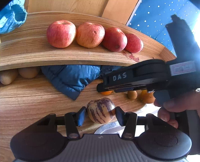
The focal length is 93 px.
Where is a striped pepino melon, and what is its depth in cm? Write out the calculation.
Position in the image: (100, 110)
Edge pixels: (98, 99), (104, 124)
Size in the image = √((104 − 98)² + (124 − 99)²) = 26 px
Actual size ≈ 3.9 cm
Depth = focal length × actual size ÷ size in the image = 93 × 3.9 ÷ 26 = 13.9 cm
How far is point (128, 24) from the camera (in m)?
0.250
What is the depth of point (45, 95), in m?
0.165
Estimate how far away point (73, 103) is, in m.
0.178
